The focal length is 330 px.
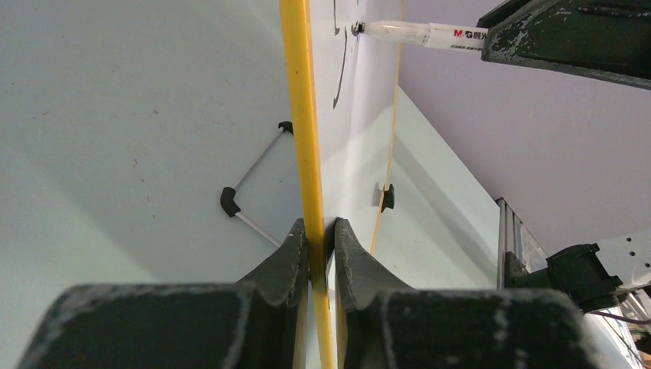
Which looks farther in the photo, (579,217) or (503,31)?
(579,217)

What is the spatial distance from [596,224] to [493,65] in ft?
1.42

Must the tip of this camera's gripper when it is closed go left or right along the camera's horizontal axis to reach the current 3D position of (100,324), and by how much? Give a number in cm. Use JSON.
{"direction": "left", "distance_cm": 2.1}

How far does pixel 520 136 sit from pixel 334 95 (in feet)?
2.48

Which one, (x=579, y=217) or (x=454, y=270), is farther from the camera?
(x=579, y=217)

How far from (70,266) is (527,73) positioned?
0.80 m

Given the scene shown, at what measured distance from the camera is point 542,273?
0.53m

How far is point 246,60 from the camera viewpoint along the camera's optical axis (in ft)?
1.35

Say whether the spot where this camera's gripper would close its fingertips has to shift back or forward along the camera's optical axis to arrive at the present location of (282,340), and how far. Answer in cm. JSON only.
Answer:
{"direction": "back", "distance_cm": 9.8}

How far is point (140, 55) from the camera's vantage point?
0.995ft

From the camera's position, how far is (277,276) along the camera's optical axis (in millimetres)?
82

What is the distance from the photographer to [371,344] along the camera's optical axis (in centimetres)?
3.3

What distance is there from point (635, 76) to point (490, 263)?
48.9cm

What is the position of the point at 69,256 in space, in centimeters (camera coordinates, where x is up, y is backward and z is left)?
(-4.1, -18.9, 15.0)

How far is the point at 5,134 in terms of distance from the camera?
0.20m

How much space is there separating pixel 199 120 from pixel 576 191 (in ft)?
2.62

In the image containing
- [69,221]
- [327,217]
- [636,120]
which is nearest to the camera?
[327,217]

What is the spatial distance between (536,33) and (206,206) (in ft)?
0.78

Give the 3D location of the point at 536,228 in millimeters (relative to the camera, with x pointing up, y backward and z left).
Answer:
(-107, -801, -509)

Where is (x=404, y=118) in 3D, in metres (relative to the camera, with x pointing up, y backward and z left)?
(0.134, -0.670, -0.156)

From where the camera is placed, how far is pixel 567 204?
2.458 ft

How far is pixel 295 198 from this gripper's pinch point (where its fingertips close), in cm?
19.1

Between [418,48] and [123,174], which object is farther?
[418,48]

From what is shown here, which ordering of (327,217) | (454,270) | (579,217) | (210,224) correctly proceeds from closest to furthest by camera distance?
(327,217) < (210,224) < (454,270) < (579,217)

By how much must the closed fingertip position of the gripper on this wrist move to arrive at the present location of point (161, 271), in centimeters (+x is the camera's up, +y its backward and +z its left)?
(-3.8, -6.9, 10.9)

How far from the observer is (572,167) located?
715 millimetres

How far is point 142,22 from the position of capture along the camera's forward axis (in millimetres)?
328
